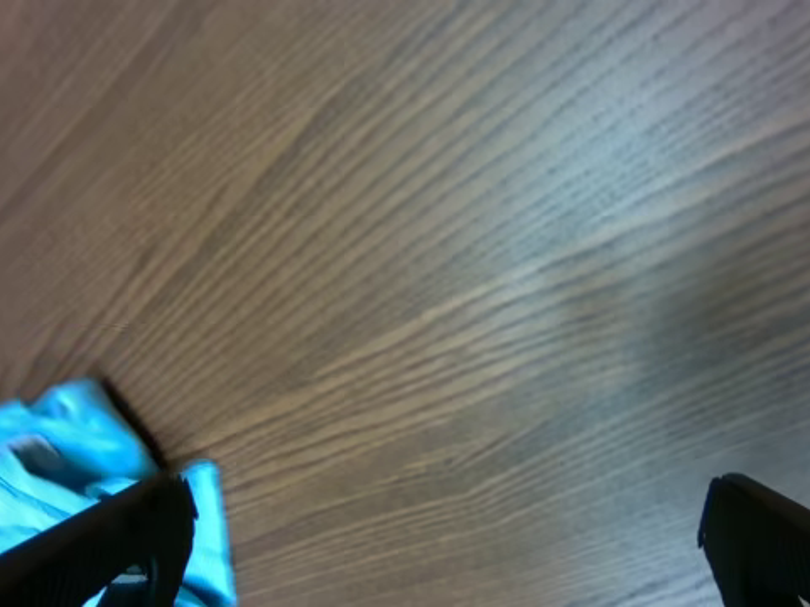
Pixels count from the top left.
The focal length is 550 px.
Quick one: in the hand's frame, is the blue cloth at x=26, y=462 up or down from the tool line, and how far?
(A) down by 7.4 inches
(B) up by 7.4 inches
A
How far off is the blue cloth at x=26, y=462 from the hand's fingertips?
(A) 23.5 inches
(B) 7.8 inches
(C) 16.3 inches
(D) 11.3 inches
C
